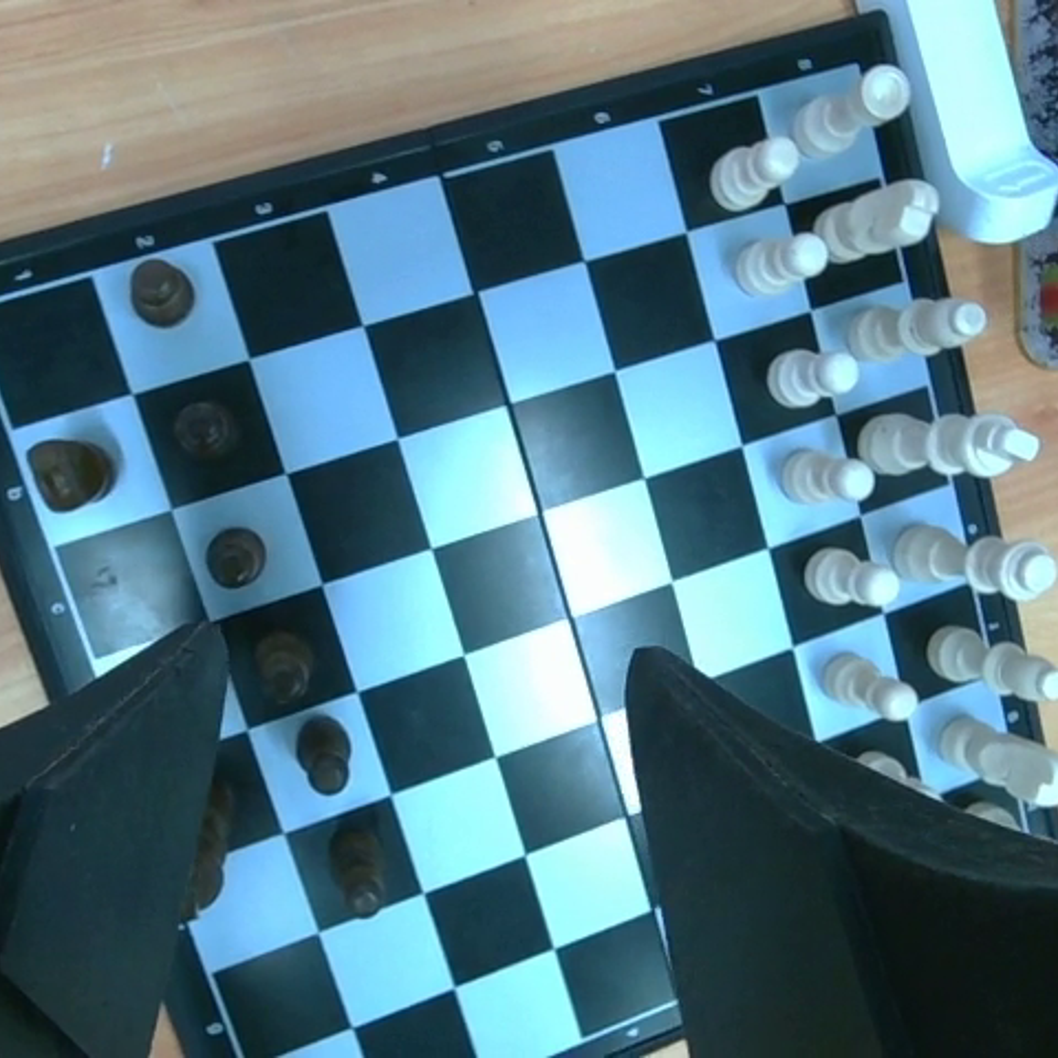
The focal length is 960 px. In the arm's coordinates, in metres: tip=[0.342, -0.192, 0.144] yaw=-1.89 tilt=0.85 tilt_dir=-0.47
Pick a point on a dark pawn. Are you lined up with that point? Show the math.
Dark pawn: at (69, 463)
Where the gripper would land, going straight down: (357, 590)
Error right in the image: about -0.069 m
Error up in the image: about 0.032 m
Image right, in the arm's axes = (cos(yaw), sin(yaw)) = (cos(-1.89), sin(-1.89)) = (-0.314, -0.949)
Image up, in the arm's axes = (-sin(yaw), cos(yaw)) = (0.949, -0.314)
Move = error right * image right + error up * image up = -0.069 * (-0.314, -0.949) + 0.032 * (0.949, -0.314) = (0.052, 0.055) m
Goal = tip + move = (0.342, -0.192) + (0.052, 0.055) = (0.394, -0.137) m
Distance to move = sqrt(0.052^2 + 0.055^2) = 0.076 m
Lined up (within 0.02 m)? 0.076 >= 0.02, so no
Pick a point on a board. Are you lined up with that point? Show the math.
Board: at (477, 342)
Where the gripper would land, going straight down: (357, 590)
Error right in the image: about 0.031 m
Error up in the image: about 0.068 m
Image right, in the arm's axes = (cos(yaw), sin(yaw)) = (cos(-1.89), sin(-1.89)) = (-0.314, -0.949)
Image up, in the arm's axes = (-sin(yaw), cos(yaw)) = (0.949, -0.314)
Move = error right * image right + error up * image up = 0.031 * (-0.314, -0.949) + 0.068 * (0.949, -0.314) = (0.055, -0.051) m
Goal = tip + move = (0.342, -0.192) + (0.055, -0.051) = (0.397, -0.243) m
Distance to move = sqrt(0.055^2 + (-0.051)^2) = 0.075 m
Lined up (within 0.02 m)? 0.075 >= 0.02, so no
